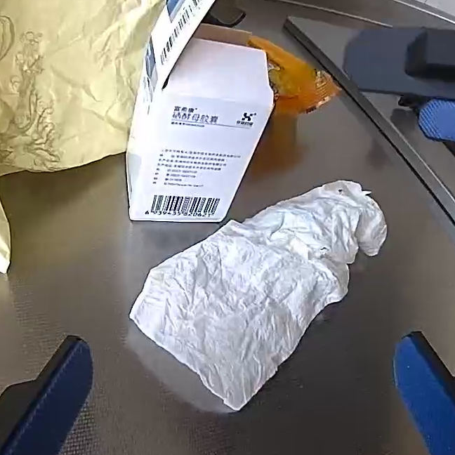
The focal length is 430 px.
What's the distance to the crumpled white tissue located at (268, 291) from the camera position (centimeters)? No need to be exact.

~17 cm

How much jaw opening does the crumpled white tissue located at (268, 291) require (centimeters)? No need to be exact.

~6 cm

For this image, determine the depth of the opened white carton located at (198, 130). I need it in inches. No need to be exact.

~6 in

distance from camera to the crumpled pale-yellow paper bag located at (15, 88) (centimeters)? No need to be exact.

~16 cm

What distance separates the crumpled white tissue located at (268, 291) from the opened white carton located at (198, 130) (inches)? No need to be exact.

~3 in

